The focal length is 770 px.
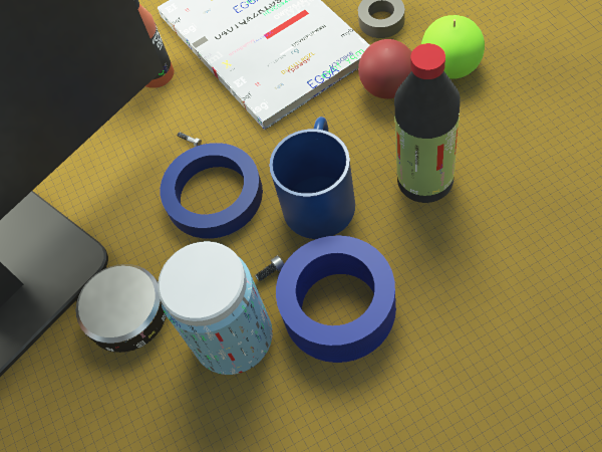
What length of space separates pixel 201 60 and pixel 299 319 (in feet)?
1.30

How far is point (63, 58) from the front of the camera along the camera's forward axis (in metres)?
0.74

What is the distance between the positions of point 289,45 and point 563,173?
358mm

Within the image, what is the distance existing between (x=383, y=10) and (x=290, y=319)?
1.460ft

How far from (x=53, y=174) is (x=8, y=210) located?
123 millimetres

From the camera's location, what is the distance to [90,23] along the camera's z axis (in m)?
0.74

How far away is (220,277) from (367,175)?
0.26m

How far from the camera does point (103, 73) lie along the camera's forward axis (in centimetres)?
78.8

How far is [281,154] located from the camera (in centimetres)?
78.3

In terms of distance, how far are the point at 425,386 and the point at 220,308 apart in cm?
21.9

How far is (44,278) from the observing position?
2.697ft

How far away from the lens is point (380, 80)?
2.776 feet

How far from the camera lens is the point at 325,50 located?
920 mm

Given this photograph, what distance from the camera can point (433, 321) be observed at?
752mm

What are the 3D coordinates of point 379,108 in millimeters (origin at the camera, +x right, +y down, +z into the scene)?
(92, -136, 887)

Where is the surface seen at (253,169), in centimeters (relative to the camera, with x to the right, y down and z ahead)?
(-5.2, -6.2, 83.9)

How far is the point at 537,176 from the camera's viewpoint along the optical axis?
0.82m

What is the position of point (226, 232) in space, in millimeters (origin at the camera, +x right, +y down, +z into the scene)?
(-80, 7, 826)
